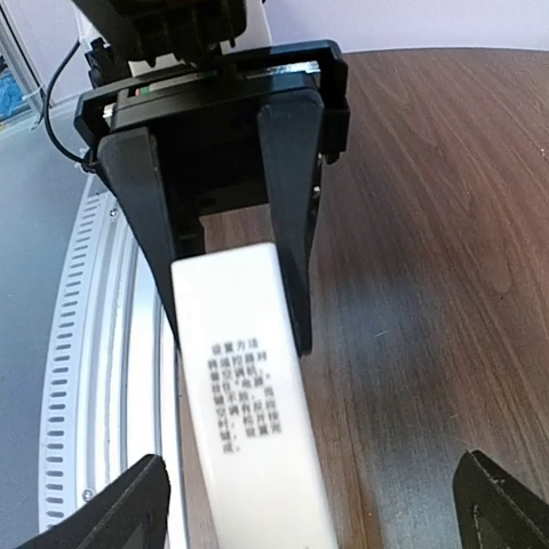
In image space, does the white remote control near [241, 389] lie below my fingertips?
no
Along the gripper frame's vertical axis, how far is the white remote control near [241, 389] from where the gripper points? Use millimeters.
up: 28 mm
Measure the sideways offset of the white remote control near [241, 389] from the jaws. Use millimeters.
left: 16 mm
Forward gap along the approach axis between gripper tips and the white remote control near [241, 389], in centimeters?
0.5 cm
